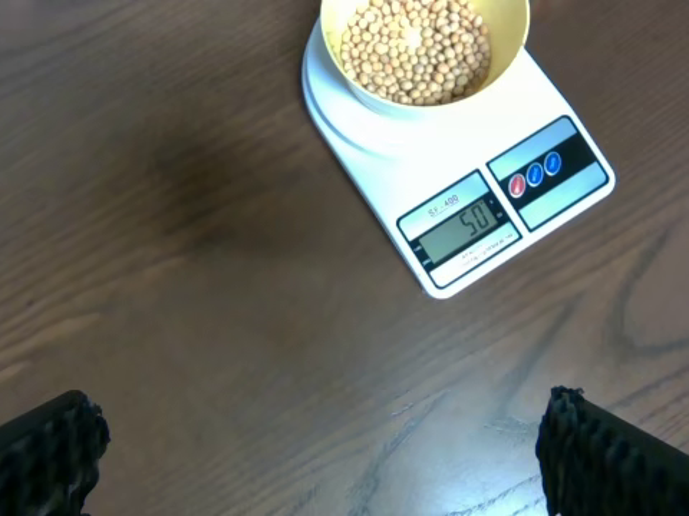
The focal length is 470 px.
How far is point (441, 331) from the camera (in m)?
0.32
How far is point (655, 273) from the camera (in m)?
0.32
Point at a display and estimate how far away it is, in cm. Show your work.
Pixel: (467, 227)
Opposite edges: (427, 252), (489, 211)
Apparent span = sqrt((489 - 427)**2 + (252 - 211)**2) = 74 px
Real span ~ 5.1 cm
Distance = focal length * real span / apparent span = 470 * 5.1 / 74 = 32.4 cm
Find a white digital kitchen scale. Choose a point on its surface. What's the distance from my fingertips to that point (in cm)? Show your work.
Where the fingertips would meet: at (320, 423), depth ~ 9.5 cm
White digital kitchen scale: at (472, 181), depth ~ 31.2 cm
Ahead = object depth - fingertip depth = 31.2 - 9.5 = 21.7 cm
Right of the fingertips ~ 10.0 cm
Down from the fingertips ~ -8.6 cm
Total distance = sqrt(ahead**2 + right**2 + down**2) = sqrt(21.7**2 + 10.0**2 + (-8.6)**2) = 25.4 cm
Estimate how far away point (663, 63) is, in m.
0.34
